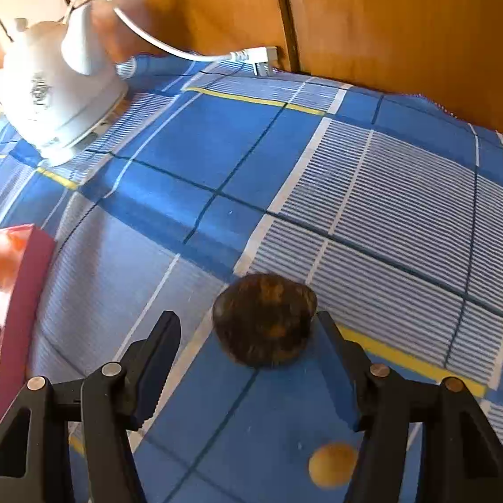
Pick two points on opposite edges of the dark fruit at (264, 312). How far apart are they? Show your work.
Actual size ≈ 4.5 cm
Opposite edges: (244, 364), (279, 275)
Size in the image = sqrt((279 - 244)^2 + (364 - 275)^2) = 96 px
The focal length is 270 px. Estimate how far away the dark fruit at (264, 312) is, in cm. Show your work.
Distance from the camera = focal length * actual size / size in the image = 270 * 4.5 / 96 = 12.7 cm
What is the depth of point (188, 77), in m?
0.29
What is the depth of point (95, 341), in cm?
15.2
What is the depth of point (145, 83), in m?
0.31
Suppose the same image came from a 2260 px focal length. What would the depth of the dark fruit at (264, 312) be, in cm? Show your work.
Distance from the camera = focal length * actual size / size in the image = 2260 * 4.5 / 96 = 105.9 cm
